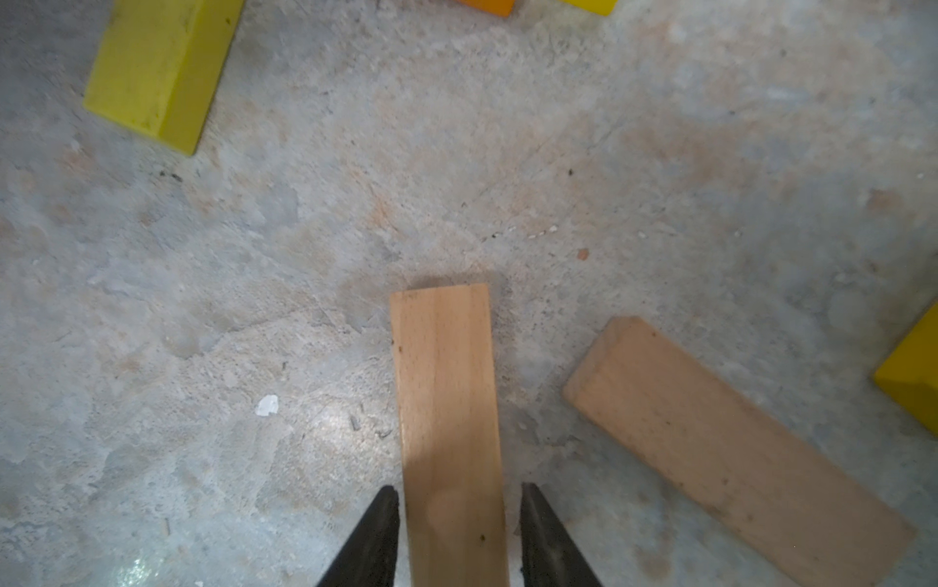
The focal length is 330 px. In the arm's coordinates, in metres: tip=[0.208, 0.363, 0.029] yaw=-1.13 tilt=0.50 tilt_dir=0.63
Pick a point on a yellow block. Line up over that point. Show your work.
Yellow block: at (167, 39)
Going straight down, the gripper lands at: (456, 499)
Gap right in the picture ≈ -0.093 m
Gap up in the picture ≈ 0.131 m
Picture right, in the arm's axes = (cos(yaw), sin(yaw)) = (cos(-1.13), sin(-1.13)) = (0.427, -0.904)
Picture up, in the arm's axes = (-sin(yaw), cos(yaw)) = (0.904, 0.427)
Move = gap right * picture right + gap up * picture up = -0.093 * (0.427, -0.904) + 0.131 * (0.904, 0.427) = (0.079, 0.140) m
New position = tip + move = (0.208, 0.363) + (0.079, 0.140) = (0.287, 0.503) m
Distance to move = sqrt(0.079^2 + 0.140^2) = 0.161 m
Lined up before the move (within 0.02 m)? 0.161 >= 0.02, so no
